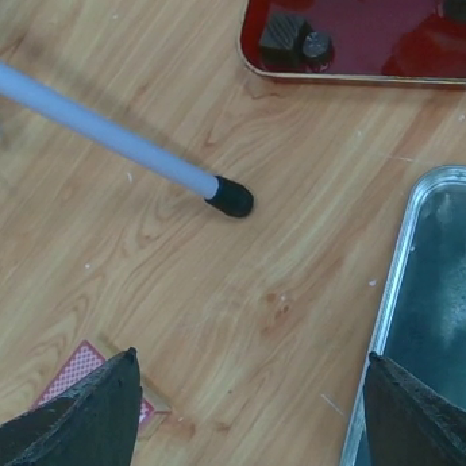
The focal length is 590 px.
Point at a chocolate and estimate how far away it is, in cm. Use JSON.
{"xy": [287, 27], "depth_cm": 34.9}
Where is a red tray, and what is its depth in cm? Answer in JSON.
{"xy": [399, 45], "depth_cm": 33.7}
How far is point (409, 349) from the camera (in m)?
0.31
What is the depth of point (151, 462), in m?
0.34
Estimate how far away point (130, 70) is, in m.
0.40
